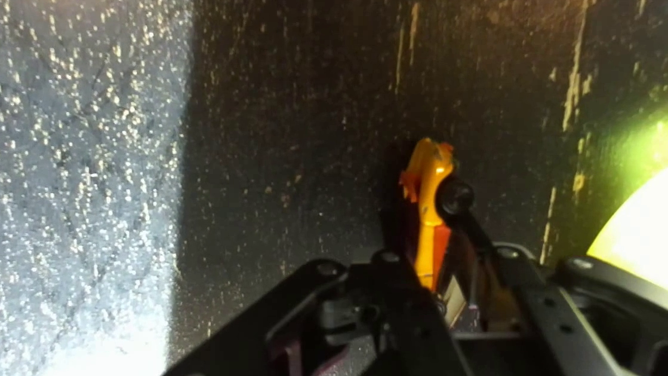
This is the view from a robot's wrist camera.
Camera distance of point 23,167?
16.7 cm

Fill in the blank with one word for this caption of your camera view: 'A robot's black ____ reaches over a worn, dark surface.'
Gripper

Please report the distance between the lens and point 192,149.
17.1 cm

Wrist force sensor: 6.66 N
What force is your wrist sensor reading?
6.66 N

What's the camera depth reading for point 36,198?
17.0 cm

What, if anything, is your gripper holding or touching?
Your gripper seems to be touching or closing around a small orange object.

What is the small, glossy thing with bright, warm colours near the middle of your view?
An orange and yellow plastic-looking object

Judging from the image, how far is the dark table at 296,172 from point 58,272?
10.3 cm

